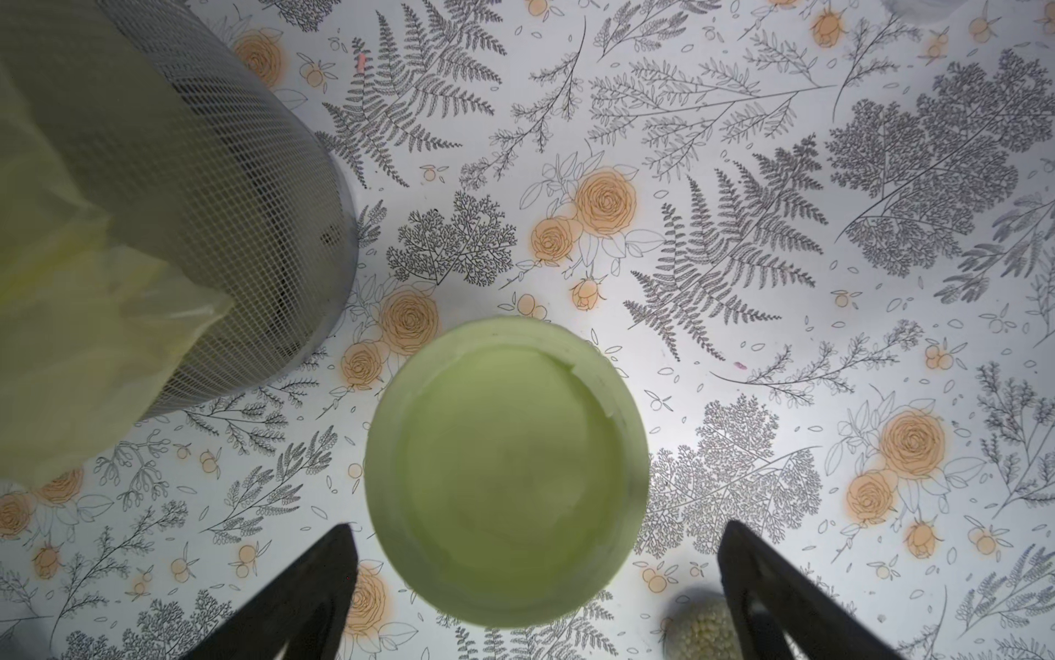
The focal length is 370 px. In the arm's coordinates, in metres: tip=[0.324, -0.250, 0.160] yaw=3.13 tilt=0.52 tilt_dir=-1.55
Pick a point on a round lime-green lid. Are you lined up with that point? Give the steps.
Round lime-green lid: at (506, 468)
Spot straight below the gripper: (534, 517)
Error right in the image ≈ -0.007 m
Error up in the image ≈ 0.013 m
Image right, in the arm's axes = (cos(yaw), sin(yaw)) = (cos(3.13), sin(3.13)) = (-1.000, 0.012)
Image up, in the arm's axes = (-sin(yaw), cos(yaw)) = (-0.012, -1.000)
Move = error right × image right + error up × image up = -0.007 × (-1.000, 0.012) + 0.013 × (-0.012, -1.000) = (0.007, -0.013) m
Goal = tip + move = (0.324, -0.250) + (0.007, -0.013) = (0.331, -0.263) m
Length of the move = √(0.007² + (-0.013)²) = 0.015 m
Lined up (within 0.02 m)? 0.015 < 0.02, so yes
